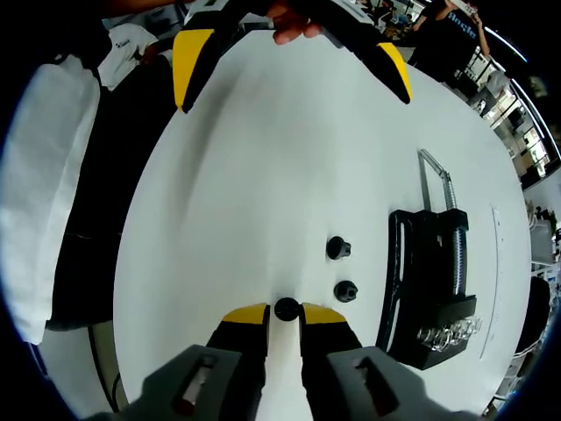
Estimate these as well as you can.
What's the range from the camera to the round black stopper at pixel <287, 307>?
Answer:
Looks like 0.123 meters.
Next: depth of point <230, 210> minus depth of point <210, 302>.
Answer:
It's 0.023 meters deeper.
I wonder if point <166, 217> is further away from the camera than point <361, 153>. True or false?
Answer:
false
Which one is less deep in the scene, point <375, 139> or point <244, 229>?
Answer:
Point <244, 229> is nearer the lens.
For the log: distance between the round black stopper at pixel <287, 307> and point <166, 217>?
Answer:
They're about 0.134 meters apart.
